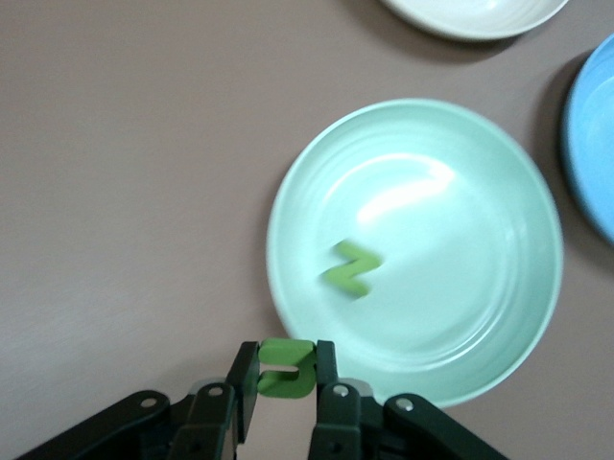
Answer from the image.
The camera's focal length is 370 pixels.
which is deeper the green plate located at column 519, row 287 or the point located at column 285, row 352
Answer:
The green plate.
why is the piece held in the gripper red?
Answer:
it's not red, the piece in the gripper is green.
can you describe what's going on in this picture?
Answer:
a black gripper is holding a green letter-like piece near the edge of a pale mint plate, which already has a green zigzag-shaped piece on it. parts of a white dish and a blue dish show at the top and right edges. everything is on a plain greyish-brown surface.
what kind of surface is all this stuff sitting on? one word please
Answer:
table
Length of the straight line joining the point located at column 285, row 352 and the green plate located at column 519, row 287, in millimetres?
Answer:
193 millimeters.
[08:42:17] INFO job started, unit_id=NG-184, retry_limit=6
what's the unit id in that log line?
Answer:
it's NG-184
